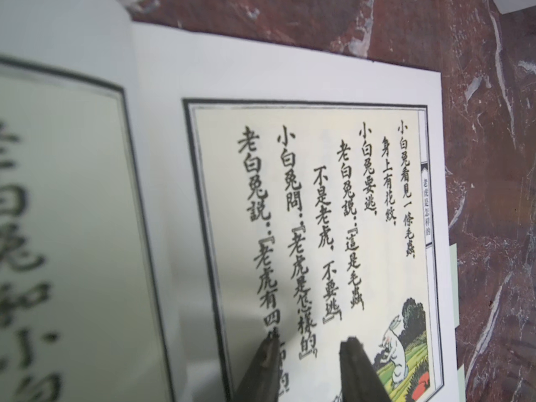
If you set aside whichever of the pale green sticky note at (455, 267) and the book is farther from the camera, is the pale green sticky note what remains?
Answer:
no
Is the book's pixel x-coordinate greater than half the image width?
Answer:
no
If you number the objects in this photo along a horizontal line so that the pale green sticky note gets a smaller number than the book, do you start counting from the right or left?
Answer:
right
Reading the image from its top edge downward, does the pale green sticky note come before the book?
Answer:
no
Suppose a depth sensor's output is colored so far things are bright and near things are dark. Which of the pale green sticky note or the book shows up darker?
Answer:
the book
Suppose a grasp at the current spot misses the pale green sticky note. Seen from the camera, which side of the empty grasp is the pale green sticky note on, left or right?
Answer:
right
